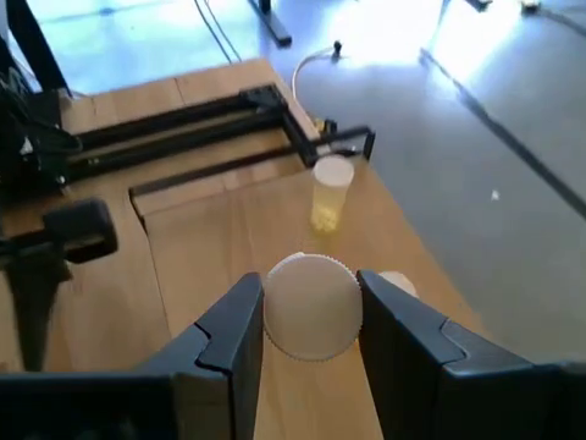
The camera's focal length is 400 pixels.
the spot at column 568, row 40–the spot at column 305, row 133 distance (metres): 2.5
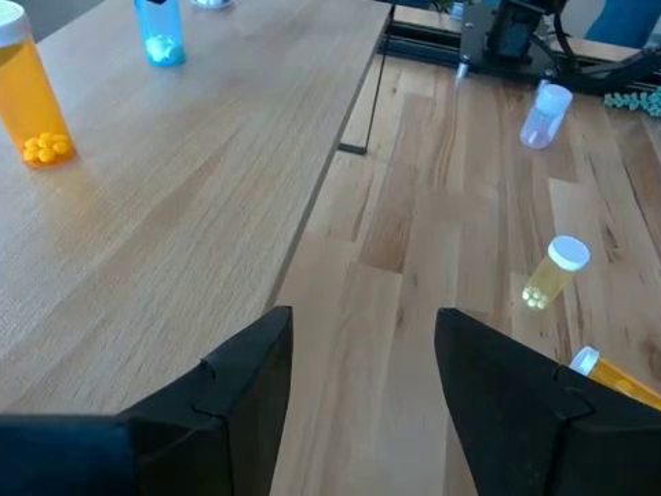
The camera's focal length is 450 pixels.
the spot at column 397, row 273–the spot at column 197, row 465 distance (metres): 0.3
